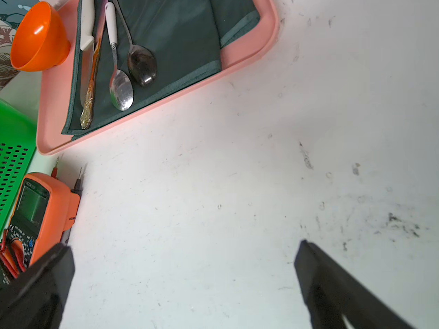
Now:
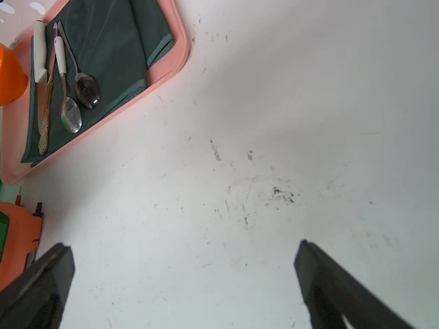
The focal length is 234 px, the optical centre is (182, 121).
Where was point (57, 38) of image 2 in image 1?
[109, 5]
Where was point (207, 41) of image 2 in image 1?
[302, 25]
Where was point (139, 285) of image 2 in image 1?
[194, 292]
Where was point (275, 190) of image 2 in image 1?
[390, 217]
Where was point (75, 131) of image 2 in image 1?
[124, 108]
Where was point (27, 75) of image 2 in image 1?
[71, 41]
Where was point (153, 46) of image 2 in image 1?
[231, 24]
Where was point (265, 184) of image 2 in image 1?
[377, 207]
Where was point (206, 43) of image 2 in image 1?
[300, 27]
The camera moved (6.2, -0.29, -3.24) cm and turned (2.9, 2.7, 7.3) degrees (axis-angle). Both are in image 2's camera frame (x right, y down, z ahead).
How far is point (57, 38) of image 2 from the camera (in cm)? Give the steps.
In image 1: (109, 5)
Lens distortion: small, but non-square pixels can throw off triangulation
Depth by eye ~ 39.3 cm
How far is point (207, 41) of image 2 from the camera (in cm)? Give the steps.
In image 1: (302, 25)
Lens distortion: small, but non-square pixels can throw off triangulation
Depth by eye ~ 25.6 cm
